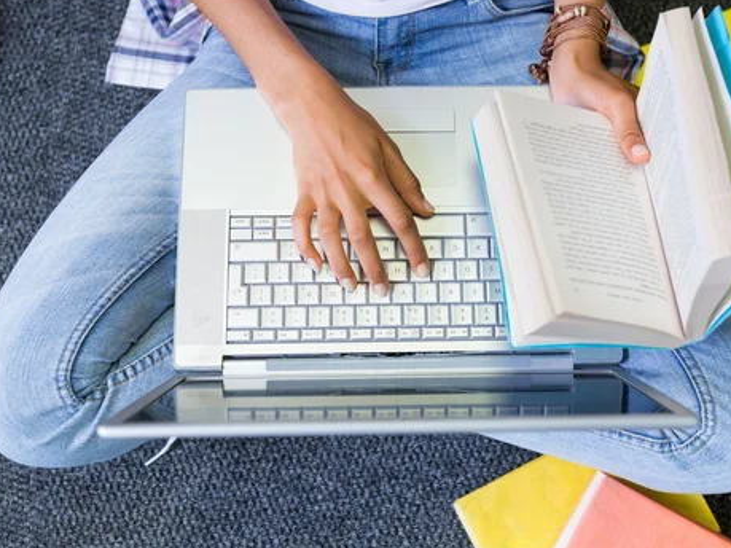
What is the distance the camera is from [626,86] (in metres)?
0.82

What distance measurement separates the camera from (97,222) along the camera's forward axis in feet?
2.94

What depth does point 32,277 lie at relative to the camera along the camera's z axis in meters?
0.91

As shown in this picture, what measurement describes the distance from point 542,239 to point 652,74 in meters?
0.17

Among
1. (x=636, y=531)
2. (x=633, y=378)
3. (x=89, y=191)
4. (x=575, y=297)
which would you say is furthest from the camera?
(x=636, y=531)

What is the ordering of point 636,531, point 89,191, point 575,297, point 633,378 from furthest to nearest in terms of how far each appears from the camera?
point 636,531
point 89,191
point 633,378
point 575,297

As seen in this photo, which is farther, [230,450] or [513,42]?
[230,450]

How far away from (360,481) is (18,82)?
72 centimetres

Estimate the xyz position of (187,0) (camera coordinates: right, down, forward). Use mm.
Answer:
(-201, -308, 1085)

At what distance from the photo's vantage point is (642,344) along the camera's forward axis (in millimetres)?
704

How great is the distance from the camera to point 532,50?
0.96 meters

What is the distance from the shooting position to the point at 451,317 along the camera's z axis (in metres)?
0.79

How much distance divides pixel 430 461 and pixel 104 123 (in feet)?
2.09

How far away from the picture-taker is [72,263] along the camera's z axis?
0.89 metres

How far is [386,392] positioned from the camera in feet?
2.41

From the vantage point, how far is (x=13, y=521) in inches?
47.1

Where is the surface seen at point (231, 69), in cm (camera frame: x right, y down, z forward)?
(-13, -20, 96)

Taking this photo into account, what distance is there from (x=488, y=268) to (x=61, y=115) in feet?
2.52

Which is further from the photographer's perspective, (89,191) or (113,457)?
(113,457)

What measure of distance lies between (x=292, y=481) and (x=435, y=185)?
1.70ft

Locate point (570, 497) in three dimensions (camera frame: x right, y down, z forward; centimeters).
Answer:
(25, 27, 114)

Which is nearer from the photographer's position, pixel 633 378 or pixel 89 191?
pixel 633 378

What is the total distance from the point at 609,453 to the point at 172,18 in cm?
70
